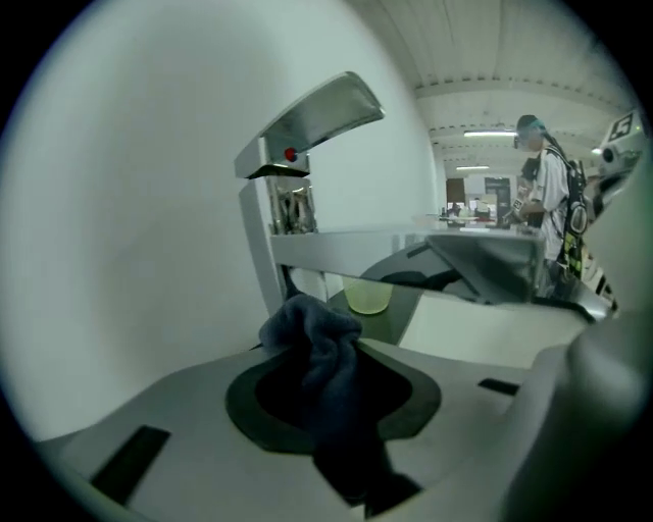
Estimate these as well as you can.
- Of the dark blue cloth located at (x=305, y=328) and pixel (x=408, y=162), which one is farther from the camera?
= pixel (x=408, y=162)
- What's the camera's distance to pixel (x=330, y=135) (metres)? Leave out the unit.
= 0.072
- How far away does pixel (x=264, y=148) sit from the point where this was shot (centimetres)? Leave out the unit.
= 6.8
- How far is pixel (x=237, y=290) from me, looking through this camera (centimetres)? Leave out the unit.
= 14.0
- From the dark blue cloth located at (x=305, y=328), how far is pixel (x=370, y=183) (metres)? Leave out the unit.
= 0.368
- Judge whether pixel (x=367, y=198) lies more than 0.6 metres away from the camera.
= No
